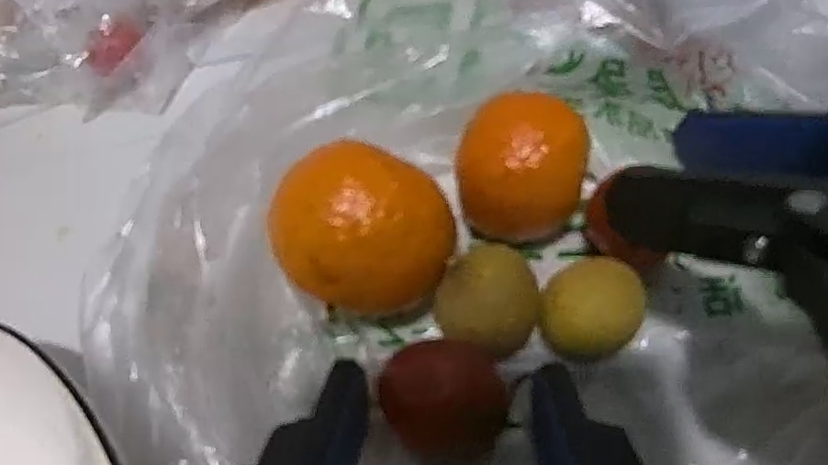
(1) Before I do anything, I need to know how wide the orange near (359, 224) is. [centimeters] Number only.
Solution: 4.1
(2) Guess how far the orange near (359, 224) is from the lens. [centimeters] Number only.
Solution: 11.6
